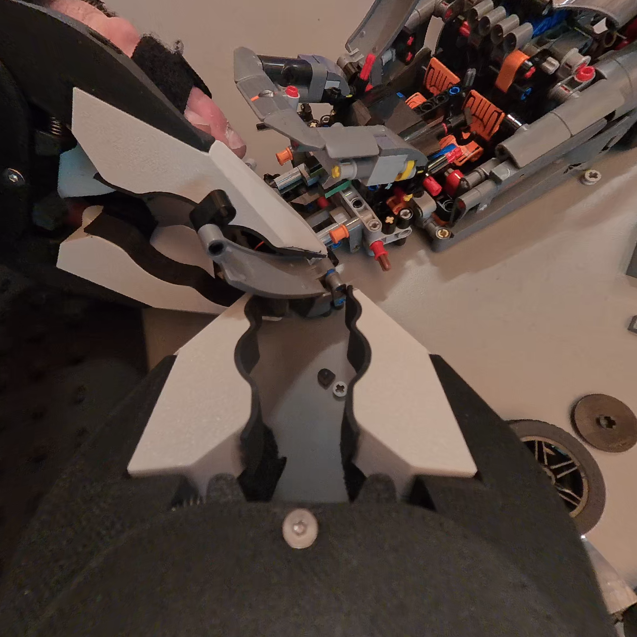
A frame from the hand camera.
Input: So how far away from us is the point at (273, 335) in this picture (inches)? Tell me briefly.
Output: Estimated at 6.7 inches.
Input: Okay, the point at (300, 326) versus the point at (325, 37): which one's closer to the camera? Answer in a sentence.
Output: It's the point at (300, 326).
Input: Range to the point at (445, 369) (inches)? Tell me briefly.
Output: Estimated at 3.5 inches.
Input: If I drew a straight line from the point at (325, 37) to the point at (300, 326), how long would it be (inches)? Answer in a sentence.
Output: I'd say 9.5 inches.
